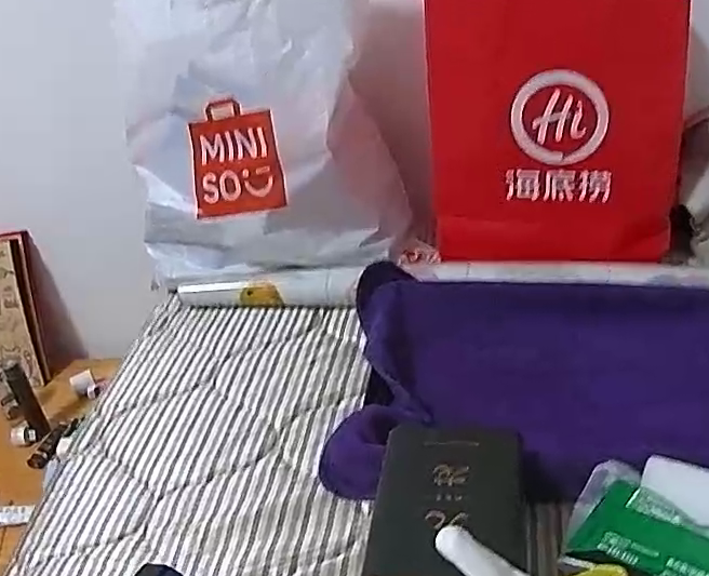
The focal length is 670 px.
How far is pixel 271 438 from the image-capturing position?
47.9 centimetres

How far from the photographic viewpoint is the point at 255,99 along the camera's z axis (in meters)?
0.54

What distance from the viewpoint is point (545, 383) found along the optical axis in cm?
48.6

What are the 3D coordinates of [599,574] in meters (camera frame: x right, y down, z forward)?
(0.113, 0.134, 0.277)

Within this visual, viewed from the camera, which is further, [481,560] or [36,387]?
[36,387]

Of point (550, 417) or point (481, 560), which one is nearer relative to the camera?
point (481, 560)

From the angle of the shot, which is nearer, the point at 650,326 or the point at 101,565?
the point at 101,565

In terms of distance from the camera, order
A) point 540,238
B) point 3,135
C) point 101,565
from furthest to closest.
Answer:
point 3,135, point 540,238, point 101,565

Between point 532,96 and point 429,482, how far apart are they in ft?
1.19

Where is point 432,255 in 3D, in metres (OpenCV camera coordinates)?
(0.078, -0.033, 0.663)

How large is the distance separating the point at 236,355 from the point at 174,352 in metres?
0.06

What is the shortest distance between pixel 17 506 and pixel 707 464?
70.3cm

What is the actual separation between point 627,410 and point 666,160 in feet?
0.82

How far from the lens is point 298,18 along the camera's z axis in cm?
52.6

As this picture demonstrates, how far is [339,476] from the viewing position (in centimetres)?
41.2

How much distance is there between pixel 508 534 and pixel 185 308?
1.435 ft

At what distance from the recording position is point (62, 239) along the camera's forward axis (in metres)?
0.84

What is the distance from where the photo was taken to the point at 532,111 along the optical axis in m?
0.56

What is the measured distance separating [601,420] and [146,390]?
0.37 metres

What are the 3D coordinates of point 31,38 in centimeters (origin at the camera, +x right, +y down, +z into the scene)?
(-40.2, -31.1, 70.6)

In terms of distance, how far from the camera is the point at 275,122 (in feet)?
1.79

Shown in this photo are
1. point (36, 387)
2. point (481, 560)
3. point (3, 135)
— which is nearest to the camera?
point (481, 560)

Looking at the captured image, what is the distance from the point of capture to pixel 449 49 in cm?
54.6
